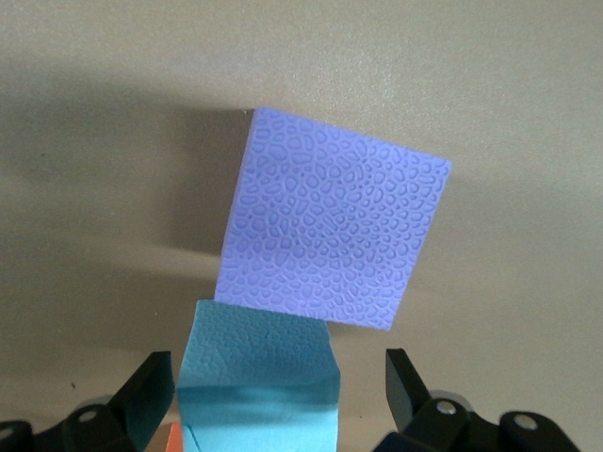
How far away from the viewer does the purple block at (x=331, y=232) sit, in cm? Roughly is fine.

10 centimeters.

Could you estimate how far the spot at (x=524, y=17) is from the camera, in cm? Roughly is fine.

15 centimeters.

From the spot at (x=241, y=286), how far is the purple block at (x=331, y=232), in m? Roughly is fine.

0.03 meters.

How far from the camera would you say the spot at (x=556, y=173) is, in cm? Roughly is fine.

18 centimeters.

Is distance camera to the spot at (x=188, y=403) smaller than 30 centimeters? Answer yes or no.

Yes.

